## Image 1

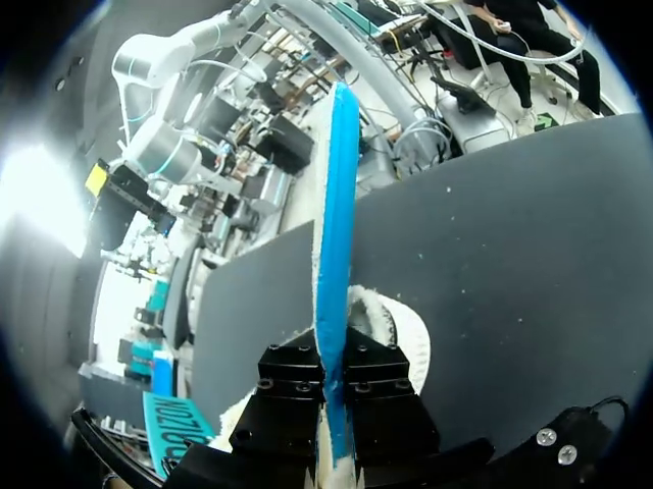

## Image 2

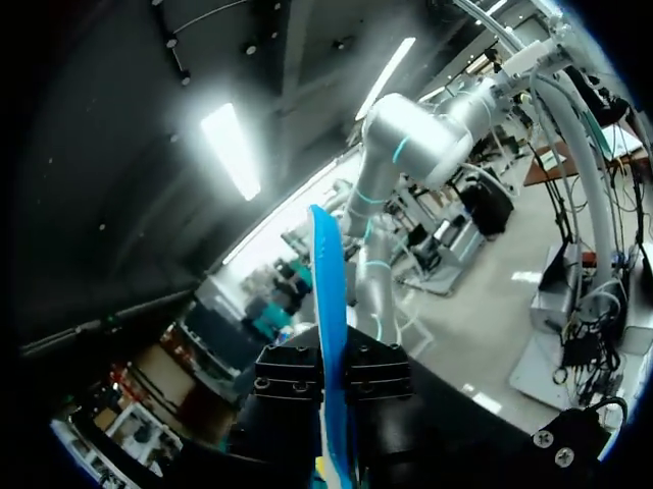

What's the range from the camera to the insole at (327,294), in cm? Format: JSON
{"estimate_cm": 8.8}
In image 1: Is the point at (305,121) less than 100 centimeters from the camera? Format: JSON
{"estimate": false}
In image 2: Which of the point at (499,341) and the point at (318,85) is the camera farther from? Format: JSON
{"estimate": "point at (318,85)"}
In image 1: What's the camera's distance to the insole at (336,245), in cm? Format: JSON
{"estimate_cm": 7.4}
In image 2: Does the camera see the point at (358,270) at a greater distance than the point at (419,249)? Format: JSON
{"estimate": false}
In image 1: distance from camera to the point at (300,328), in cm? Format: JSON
{"estimate_cm": 22.9}
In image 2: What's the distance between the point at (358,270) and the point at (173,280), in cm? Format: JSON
{"estimate_cm": 480.7}
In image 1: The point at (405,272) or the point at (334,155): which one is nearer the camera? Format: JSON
{"estimate": "point at (334,155)"}
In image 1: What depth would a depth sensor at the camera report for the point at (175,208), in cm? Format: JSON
{"estimate_cm": 282.3}
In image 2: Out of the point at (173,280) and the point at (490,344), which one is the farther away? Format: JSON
{"estimate": "point at (173,280)"}
